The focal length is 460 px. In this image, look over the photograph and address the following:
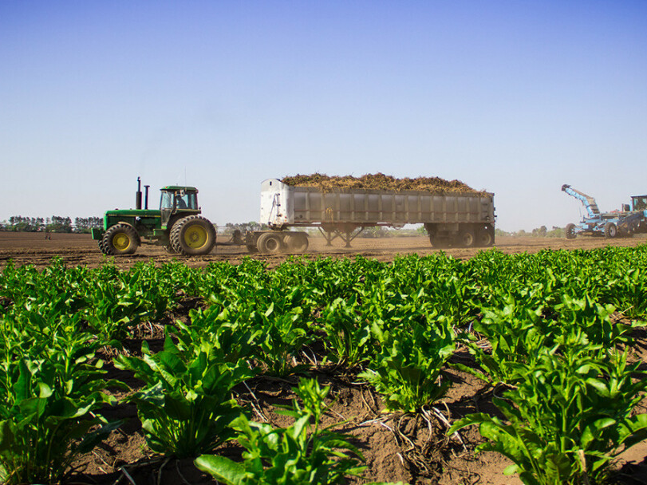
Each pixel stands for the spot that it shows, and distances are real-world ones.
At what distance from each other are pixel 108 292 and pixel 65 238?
37.2 m

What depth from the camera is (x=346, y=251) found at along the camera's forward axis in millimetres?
19675

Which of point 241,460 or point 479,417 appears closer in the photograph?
point 479,417

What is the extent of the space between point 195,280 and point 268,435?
16.6 ft

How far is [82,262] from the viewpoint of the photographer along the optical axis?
14531 millimetres

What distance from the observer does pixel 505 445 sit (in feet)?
7.15

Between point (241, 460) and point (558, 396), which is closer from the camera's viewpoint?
point (558, 396)

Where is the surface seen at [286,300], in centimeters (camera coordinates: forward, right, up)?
(418, -34, -53)

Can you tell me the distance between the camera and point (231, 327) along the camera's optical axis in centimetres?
309

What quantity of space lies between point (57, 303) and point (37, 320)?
0.80 metres

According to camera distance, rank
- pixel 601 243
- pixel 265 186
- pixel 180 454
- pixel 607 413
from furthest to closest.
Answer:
pixel 601 243
pixel 265 186
pixel 180 454
pixel 607 413

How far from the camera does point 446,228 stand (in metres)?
22.3

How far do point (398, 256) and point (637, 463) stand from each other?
727 cm

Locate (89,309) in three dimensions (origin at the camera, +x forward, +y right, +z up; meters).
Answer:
(4.81, -2.45, -0.71)

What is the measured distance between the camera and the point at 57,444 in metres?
2.24

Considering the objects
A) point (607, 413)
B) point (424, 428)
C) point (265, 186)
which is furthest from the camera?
point (265, 186)

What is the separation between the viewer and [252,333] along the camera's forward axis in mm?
3233

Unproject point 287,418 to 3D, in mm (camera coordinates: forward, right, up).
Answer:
(3362, -264, -1298)

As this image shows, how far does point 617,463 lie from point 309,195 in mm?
16589

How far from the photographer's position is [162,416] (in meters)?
2.42

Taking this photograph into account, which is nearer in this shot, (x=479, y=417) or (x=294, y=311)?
(x=479, y=417)

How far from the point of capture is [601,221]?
3138 cm

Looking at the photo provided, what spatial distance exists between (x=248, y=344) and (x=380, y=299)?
1395mm
